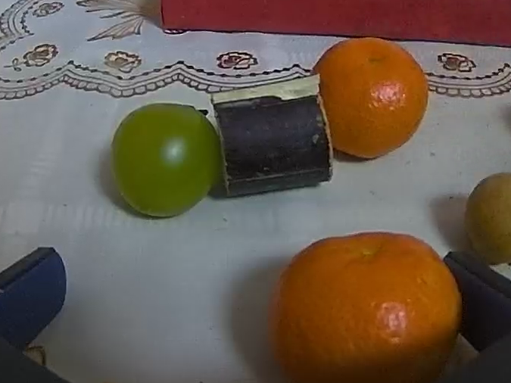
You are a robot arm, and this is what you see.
**Question:** Quick check: width of the green tomato at column 164, row 146 in centimeters?
**Answer:** 3.2

**Question:** Where along the depth axis is the green tomato at column 164, row 146, counting from the camera in centimeters?
**Answer:** 15.8

**Question:** Give me the range from the camera to the orange at column 366, row 309. In centimeters, please.
**Answer:** 10.5

